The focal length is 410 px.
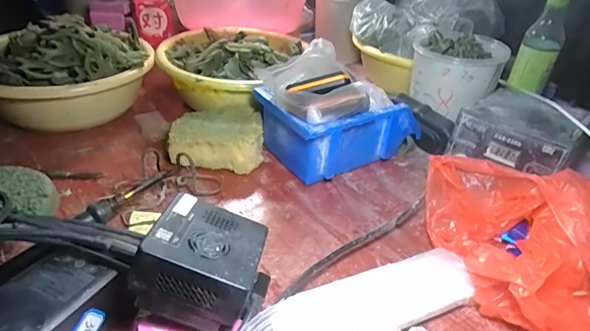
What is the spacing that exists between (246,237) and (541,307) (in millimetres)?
219

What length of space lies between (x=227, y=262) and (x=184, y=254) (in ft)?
0.095

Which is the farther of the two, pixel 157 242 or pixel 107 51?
pixel 107 51

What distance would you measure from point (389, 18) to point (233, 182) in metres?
0.376

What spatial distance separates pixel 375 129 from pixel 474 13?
0.338 metres

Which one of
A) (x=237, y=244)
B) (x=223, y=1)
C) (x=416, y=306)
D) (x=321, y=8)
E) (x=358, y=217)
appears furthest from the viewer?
(x=321, y=8)

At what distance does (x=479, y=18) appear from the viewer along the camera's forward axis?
66.1 centimetres

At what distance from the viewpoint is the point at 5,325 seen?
240 mm

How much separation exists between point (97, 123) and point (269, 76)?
244 mm

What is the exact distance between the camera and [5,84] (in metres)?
0.452

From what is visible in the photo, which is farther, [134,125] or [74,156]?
[134,125]

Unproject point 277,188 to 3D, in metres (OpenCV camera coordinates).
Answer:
(-0.020, 0.026, 0.464)

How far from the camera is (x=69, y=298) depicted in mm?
261

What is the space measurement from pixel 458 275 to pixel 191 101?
413 mm

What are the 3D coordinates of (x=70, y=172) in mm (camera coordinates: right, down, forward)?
(-250, 8, 453)

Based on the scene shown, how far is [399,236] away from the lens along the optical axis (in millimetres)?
408

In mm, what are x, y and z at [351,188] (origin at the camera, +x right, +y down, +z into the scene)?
(65, 26, 471)

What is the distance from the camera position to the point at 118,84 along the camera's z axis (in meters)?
0.503

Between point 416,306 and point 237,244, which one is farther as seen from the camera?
point 416,306

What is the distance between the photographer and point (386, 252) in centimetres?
38.7

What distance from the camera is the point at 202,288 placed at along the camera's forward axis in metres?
0.260

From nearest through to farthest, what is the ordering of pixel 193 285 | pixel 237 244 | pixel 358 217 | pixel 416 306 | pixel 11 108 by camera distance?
pixel 193 285 < pixel 237 244 < pixel 416 306 < pixel 358 217 < pixel 11 108

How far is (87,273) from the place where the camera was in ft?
0.918
